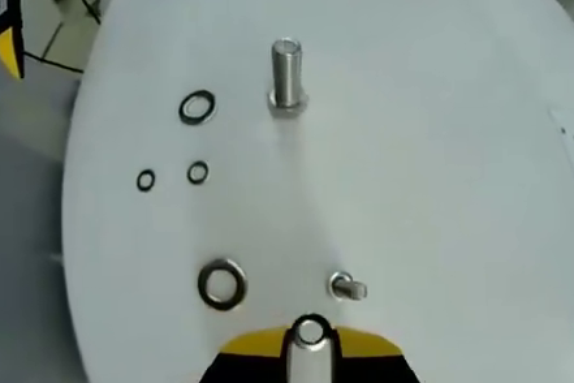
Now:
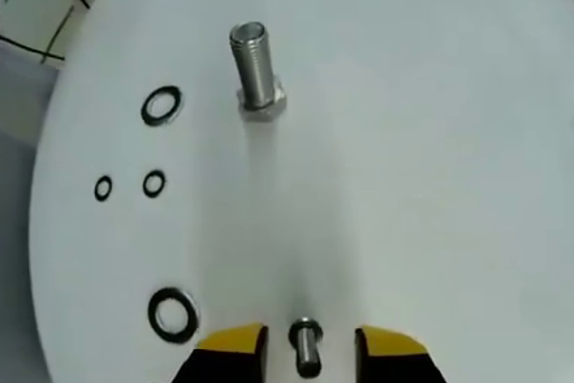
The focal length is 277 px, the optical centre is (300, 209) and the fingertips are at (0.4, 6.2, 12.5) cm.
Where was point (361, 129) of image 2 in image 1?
[370, 123]
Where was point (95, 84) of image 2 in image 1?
[125, 89]
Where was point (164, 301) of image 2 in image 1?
[214, 272]
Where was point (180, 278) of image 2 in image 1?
[227, 252]
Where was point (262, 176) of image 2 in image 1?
[293, 163]
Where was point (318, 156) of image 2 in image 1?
[337, 146]
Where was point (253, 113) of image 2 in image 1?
[281, 112]
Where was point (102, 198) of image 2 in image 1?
[145, 189]
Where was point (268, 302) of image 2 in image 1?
[305, 280]
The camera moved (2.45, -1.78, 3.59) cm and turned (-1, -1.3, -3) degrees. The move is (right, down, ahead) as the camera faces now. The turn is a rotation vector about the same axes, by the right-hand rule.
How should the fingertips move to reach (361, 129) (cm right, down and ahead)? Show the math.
In image 1: (370, 123)
Lens distortion: too large to triangulate
Depth ≈ 17.2 cm
Right of the camera ≈ 4.0 cm
Down from the camera ≈ -5.2 cm
Offset = (right, down, depth) - fingertips = (4.0, -5.2, 17.2) - (0.4, 6.2, 12.5) = (3.6, -11.4, 4.7) cm
If I closed now, would that point be between the fingertips? no
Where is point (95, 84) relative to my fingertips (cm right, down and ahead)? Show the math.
In image 1: (125, 89)
Lens distortion: too large to triangulate
Depth ≈ 18.2 cm
Right of the camera ≈ -18.7 cm
Down from the camera ≈ -11.5 cm
Offset = (right, down, depth) - fingertips = (-18.7, -11.5, 18.2) - (0.4, 6.2, 12.5) = (-19.1, -17.7, 5.7) cm
If I closed now, would that point be between the fingertips? no
